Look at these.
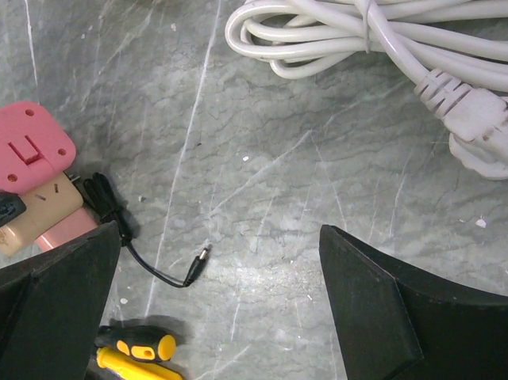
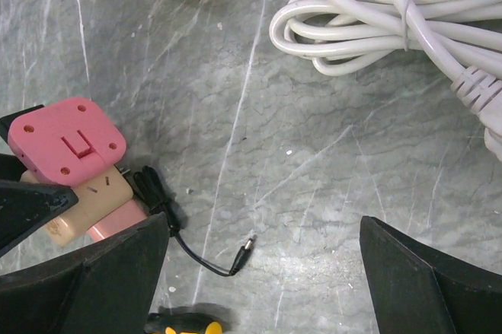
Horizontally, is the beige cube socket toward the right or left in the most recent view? left
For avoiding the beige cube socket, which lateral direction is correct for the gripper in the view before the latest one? right
